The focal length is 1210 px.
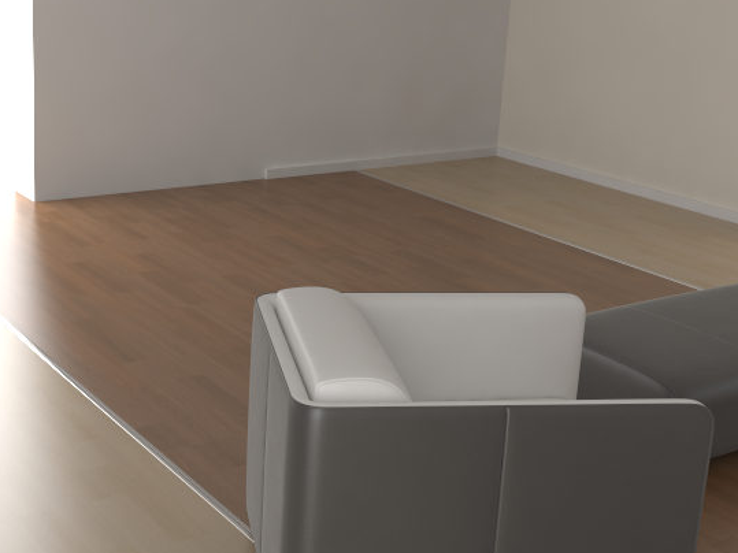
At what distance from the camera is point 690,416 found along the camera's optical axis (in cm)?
268

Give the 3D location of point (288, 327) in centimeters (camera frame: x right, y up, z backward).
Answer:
(-20, -12, -292)

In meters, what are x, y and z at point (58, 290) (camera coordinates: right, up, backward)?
(-1.33, -0.06, -5.12)

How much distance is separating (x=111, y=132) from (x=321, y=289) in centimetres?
392

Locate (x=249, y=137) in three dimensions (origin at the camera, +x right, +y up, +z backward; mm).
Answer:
(-718, 839, -7269)

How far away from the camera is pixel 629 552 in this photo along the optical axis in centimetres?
274

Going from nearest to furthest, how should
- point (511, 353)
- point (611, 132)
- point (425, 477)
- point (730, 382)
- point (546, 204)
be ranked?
point (425, 477) → point (511, 353) → point (730, 382) → point (546, 204) → point (611, 132)

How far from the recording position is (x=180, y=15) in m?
6.76

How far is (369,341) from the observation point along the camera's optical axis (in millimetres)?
2783

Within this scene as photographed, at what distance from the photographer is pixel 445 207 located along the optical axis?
275 inches

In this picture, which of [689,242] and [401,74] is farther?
[401,74]

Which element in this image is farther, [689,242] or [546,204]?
[546,204]

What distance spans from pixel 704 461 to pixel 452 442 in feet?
1.86

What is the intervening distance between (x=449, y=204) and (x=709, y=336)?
3114 mm

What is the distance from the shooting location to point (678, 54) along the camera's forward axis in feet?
23.6

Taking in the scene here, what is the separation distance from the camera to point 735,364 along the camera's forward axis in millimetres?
3872

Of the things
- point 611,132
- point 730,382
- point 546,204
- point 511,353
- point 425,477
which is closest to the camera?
point 425,477

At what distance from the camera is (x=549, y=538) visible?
269 centimetres

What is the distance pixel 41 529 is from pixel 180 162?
403cm

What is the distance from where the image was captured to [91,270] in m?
5.43

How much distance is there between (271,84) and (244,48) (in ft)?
0.98

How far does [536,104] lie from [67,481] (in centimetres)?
535

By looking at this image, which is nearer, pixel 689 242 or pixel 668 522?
pixel 668 522
